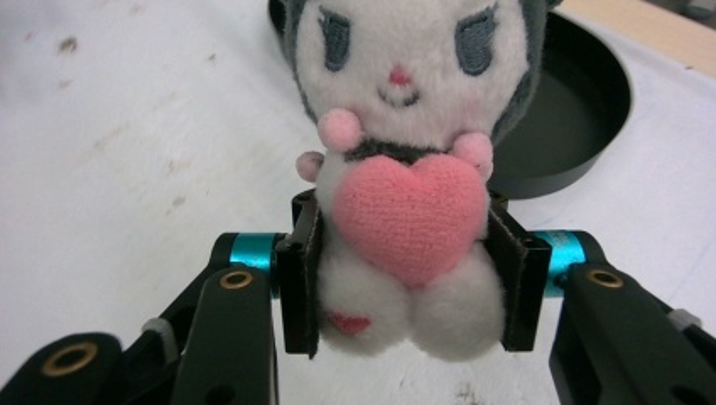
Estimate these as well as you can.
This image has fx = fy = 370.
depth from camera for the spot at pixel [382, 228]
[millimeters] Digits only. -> 73
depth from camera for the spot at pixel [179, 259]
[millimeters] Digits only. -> 239
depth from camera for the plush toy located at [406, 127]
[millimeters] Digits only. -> 78
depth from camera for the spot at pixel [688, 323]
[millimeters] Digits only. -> 62
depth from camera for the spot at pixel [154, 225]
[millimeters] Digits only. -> 252
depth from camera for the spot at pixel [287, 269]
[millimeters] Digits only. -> 75
